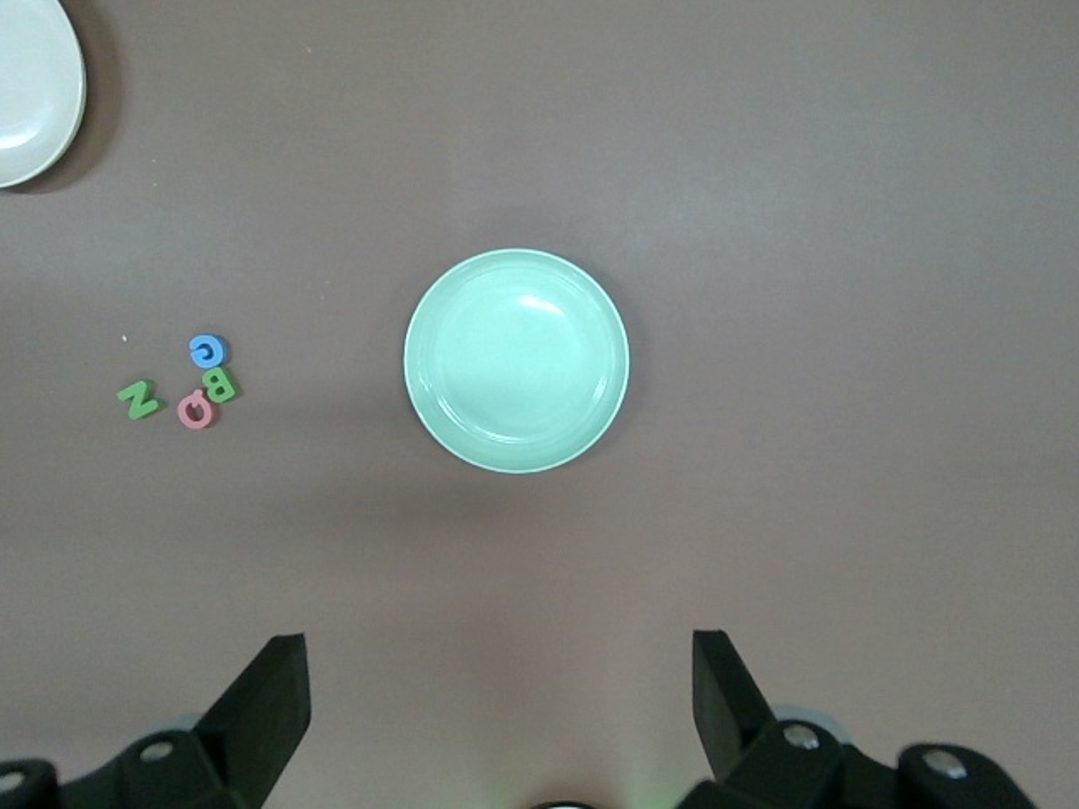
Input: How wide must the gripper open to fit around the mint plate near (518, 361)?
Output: I'd say 19.9 cm.
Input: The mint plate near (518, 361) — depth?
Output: That's 59.4 cm.
